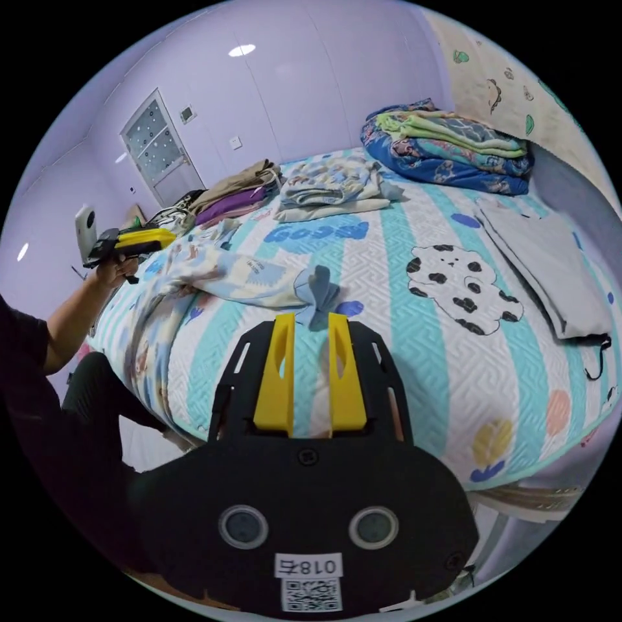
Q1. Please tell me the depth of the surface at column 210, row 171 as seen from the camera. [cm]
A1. It's 121.9 centimeters away.

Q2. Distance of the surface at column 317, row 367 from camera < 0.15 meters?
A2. no

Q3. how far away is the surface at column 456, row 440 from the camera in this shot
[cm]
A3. 11.3 centimeters or so.

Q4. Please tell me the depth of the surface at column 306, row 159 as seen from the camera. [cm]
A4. The surface at column 306, row 159 sits about 101.4 centimeters away.

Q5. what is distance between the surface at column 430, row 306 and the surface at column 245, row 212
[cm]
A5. Approximately 65.0 centimeters.

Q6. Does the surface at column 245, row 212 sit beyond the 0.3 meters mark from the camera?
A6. yes

